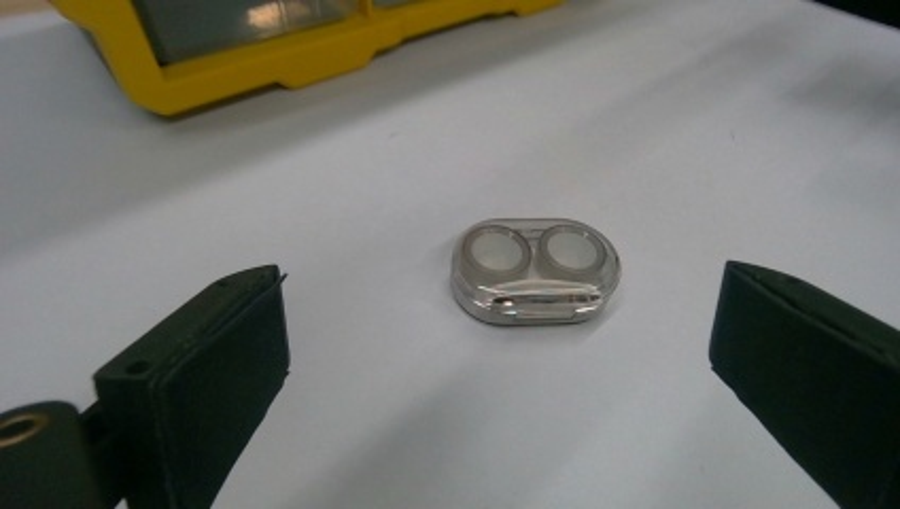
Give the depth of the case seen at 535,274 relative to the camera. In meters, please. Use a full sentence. The distance from the camera to the case seen at 535,274 is 0.170 m.
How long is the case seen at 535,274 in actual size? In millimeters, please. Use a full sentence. Lengthwise, the case seen at 535,274 comes in at around 65 mm.
